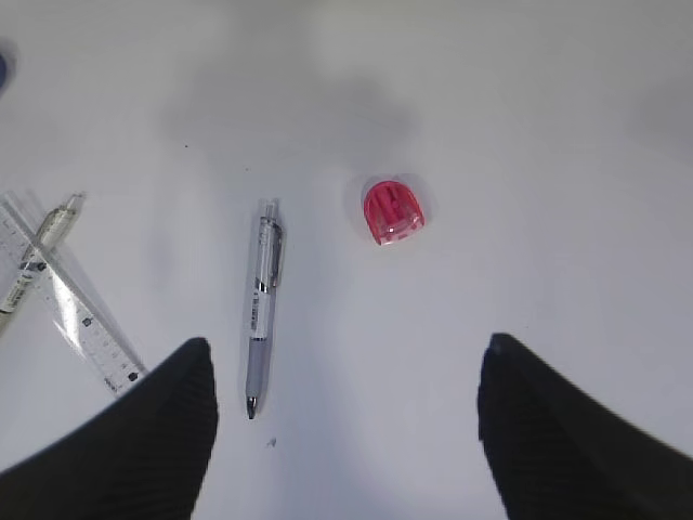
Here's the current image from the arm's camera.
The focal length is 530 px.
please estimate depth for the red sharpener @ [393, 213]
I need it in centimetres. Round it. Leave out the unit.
36

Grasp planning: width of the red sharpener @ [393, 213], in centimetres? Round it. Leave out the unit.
4

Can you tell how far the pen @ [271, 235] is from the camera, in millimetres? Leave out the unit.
368

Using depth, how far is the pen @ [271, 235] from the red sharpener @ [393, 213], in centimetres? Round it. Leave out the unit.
9

